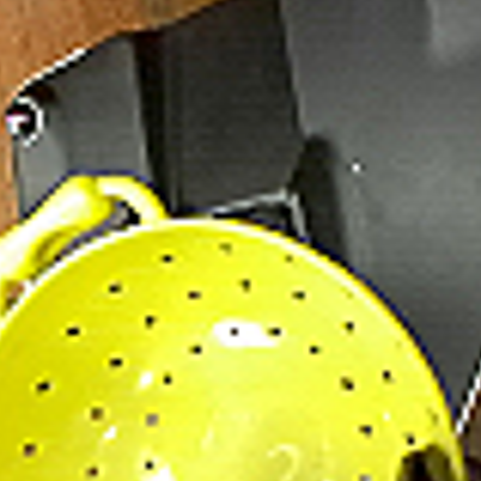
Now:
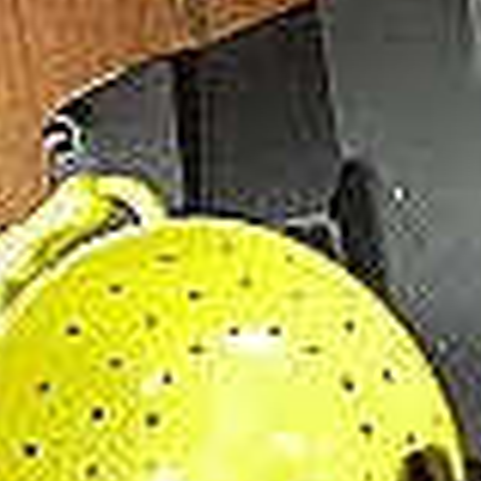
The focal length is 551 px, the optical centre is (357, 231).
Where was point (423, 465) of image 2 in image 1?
on the gripper
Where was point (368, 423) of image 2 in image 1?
moved
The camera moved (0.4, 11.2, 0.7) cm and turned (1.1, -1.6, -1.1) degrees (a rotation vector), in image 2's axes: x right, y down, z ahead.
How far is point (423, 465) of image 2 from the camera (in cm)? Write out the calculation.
Same point in image 1: it moves with the camera, so can't triangulate
Depth ≈ 12.2 cm
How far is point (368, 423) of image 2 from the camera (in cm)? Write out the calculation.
Same point in image 1: it moved, so can't triangulate
Depth ≈ 14.4 cm
